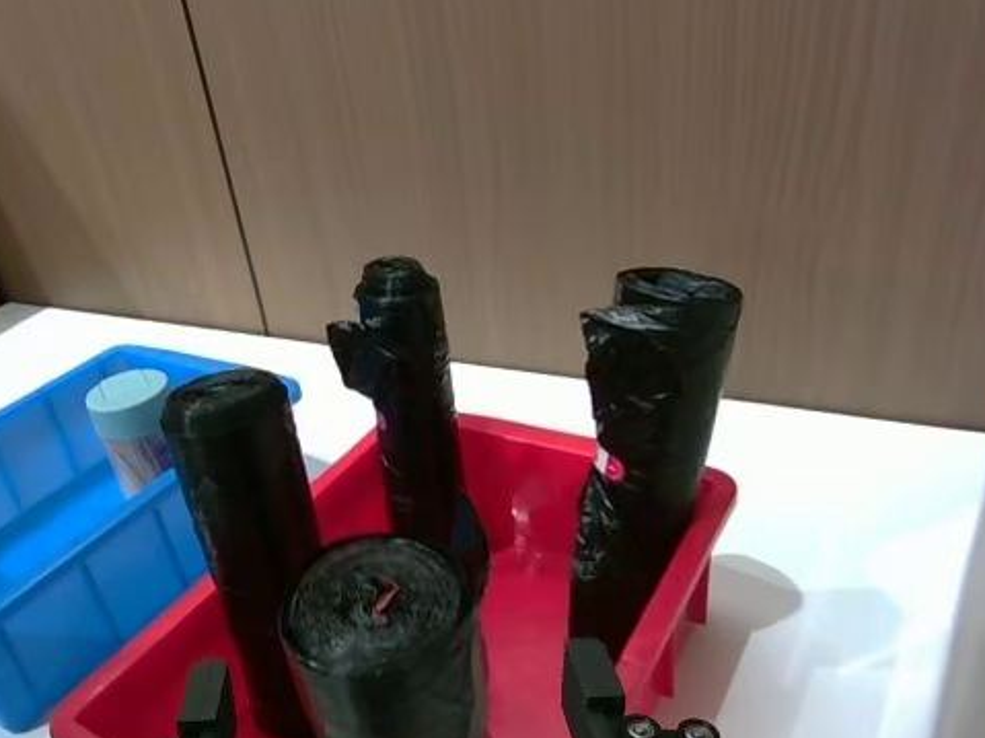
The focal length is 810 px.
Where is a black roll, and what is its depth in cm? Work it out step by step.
Location: (379, 613)
Edge pixels: (305, 696), (481, 680)
Size in pixels = sqrt((481 - 305)^2 + (696 - 680)^2) = 177 px
Actual size ≈ 3.9 cm
Depth = focal length * actual size / size in pixels = 810 * 3.9 / 177 = 17.8 cm
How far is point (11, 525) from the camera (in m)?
0.517
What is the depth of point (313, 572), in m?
0.194
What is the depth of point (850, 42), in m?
0.398
